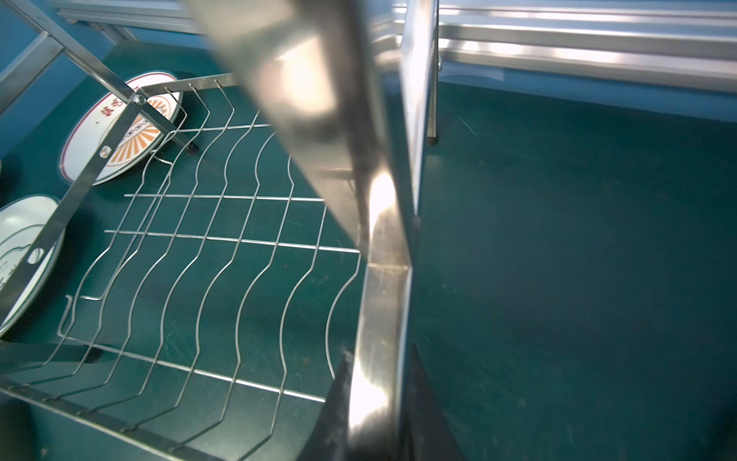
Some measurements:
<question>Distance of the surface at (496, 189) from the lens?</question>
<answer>About 22.4 cm.</answer>
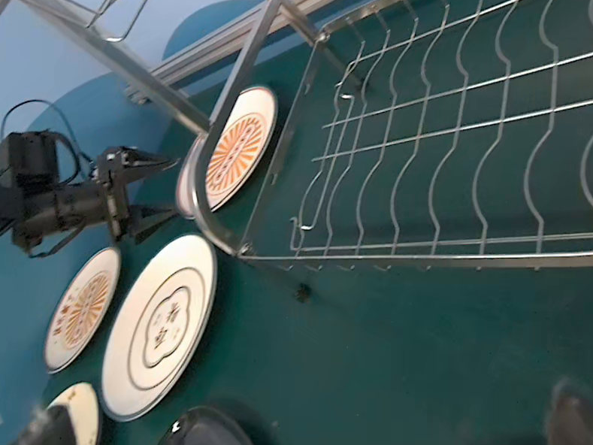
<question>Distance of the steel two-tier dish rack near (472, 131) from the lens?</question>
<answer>About 41.5 cm.</answer>
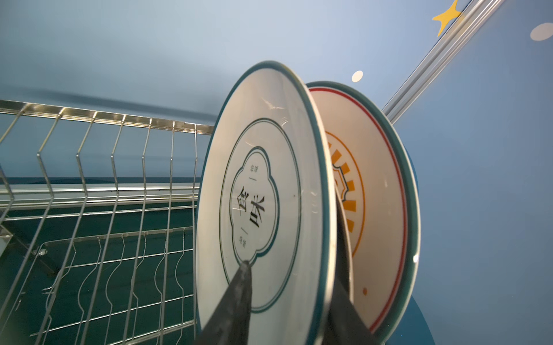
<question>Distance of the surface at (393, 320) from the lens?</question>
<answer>About 10.3 cm.</answer>
